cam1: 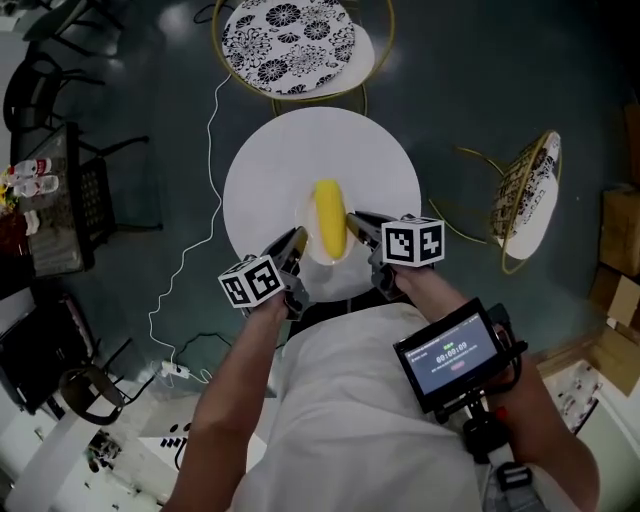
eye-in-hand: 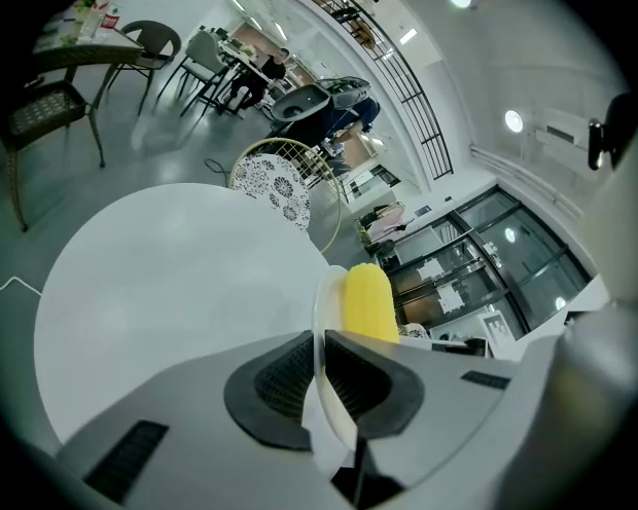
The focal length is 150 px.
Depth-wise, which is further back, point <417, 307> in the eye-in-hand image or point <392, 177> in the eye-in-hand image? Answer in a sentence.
Point <392, 177> in the eye-in-hand image is further away.
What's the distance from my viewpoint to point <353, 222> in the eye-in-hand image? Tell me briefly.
Somewhere near 4.46 meters.
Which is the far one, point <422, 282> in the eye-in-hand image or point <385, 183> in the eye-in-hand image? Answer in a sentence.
Point <385, 183> in the eye-in-hand image is more distant.
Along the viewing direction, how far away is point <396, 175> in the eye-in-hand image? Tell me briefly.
4.93 meters or so.
